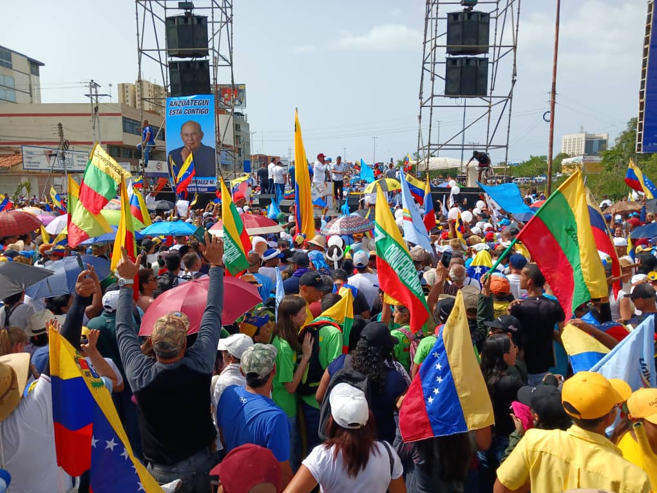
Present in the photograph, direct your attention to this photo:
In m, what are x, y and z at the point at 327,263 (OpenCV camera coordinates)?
(-0.01, 0.24, 7.57)

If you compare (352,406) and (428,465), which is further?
(428,465)

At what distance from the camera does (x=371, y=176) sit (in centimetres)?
2212

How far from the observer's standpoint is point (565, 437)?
2.36 meters

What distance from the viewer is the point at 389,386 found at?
331 centimetres

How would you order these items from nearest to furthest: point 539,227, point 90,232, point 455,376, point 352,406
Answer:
point 352,406, point 455,376, point 539,227, point 90,232

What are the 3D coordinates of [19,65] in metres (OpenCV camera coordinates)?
(-39.28, -23.02, 67.31)

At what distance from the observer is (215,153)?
57.7ft

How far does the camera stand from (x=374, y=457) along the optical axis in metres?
2.48

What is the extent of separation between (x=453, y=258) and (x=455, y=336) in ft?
10.00

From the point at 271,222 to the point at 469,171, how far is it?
13096mm

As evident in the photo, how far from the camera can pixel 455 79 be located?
18828 millimetres

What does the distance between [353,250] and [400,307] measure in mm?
2880

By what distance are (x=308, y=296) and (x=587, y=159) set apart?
8302 cm

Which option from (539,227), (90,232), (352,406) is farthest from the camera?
(90,232)

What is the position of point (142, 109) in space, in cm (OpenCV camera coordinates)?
(-721, -531, 2047)

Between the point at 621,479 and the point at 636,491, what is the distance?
6cm

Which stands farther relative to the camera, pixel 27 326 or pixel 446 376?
pixel 27 326

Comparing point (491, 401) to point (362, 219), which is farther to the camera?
point (362, 219)

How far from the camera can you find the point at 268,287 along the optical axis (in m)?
6.20

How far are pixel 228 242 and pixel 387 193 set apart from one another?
8997 mm

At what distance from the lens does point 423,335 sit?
4.36m

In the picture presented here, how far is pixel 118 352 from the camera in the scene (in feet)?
13.4
